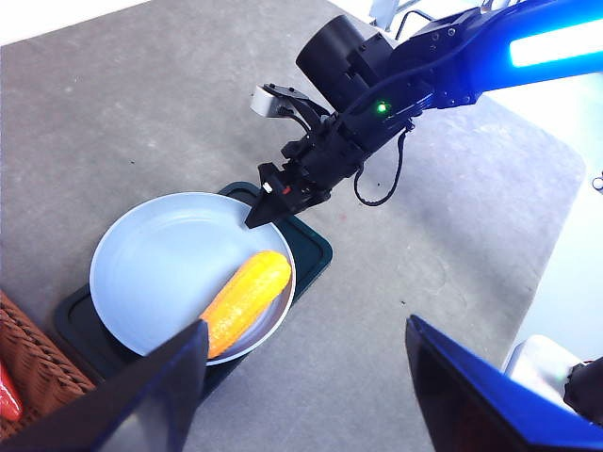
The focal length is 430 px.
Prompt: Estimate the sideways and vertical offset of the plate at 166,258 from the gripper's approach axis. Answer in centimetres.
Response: Left: 15.8 centimetres, then down: 12.7 centimetres.

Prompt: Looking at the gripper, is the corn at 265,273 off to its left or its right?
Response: Left.

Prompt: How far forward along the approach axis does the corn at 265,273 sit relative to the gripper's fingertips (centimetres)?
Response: 28.7 centimetres.

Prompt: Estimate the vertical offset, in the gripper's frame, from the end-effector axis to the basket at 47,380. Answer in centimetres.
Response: Down: 15.8 centimetres.

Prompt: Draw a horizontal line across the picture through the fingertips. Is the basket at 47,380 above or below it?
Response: Below.

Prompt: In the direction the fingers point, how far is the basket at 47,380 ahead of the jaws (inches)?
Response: 6.5 inches.

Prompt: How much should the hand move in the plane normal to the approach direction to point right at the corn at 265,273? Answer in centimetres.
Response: Left: 4.6 centimetres, then down: 12.7 centimetres.

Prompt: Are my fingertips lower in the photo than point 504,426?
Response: No.

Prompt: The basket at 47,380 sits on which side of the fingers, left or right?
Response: Left.

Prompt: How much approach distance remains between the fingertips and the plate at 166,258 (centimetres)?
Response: 32.5 centimetres.

